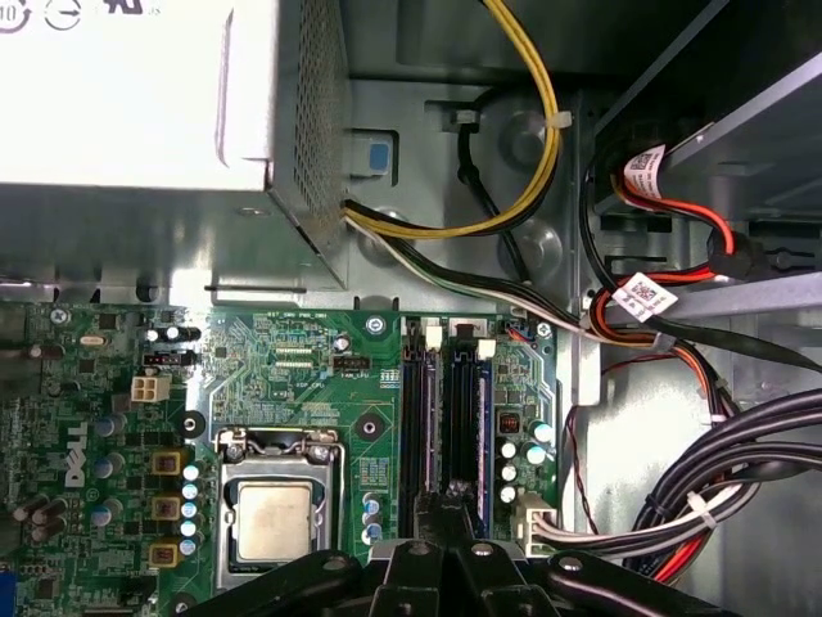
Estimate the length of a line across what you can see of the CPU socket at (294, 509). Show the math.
Physical size ≈ 5.0 cm
Opposite edges: (219, 508), (341, 510)
Size in the image = √((341 − 219)² + (510 − 508)²) = 122 px
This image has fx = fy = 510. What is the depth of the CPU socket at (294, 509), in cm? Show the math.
Depth = focal length × physical size ÷ size in the image = 510 × 5.0 ÷ 122 = 20.9 cm
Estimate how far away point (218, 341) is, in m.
0.22
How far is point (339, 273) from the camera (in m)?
0.19
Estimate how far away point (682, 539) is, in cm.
16.5
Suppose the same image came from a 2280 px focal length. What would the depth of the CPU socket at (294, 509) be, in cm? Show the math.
Depth = focal length × physical size ÷ size in the image = 2280 × 5.0 ÷ 122 = 93.4 cm
